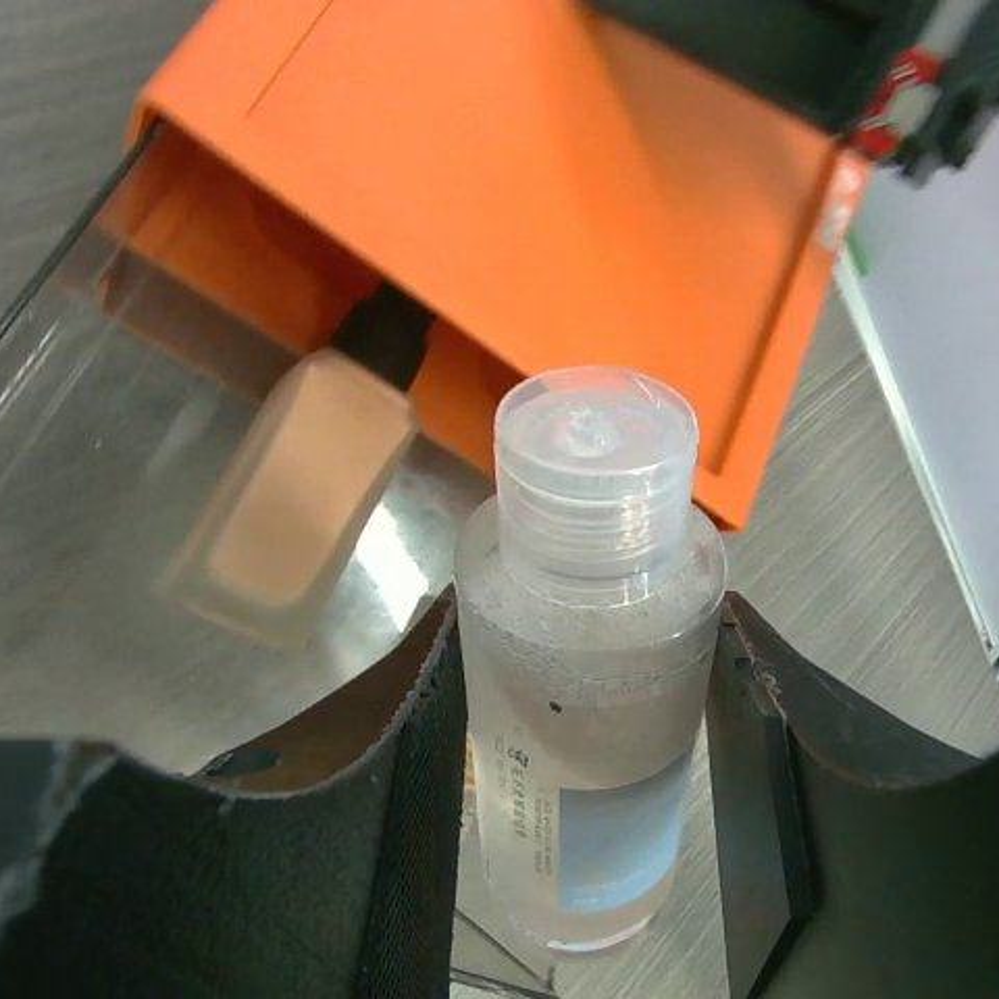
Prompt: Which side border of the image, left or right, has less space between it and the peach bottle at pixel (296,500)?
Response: left

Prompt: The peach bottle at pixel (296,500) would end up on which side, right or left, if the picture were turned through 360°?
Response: left

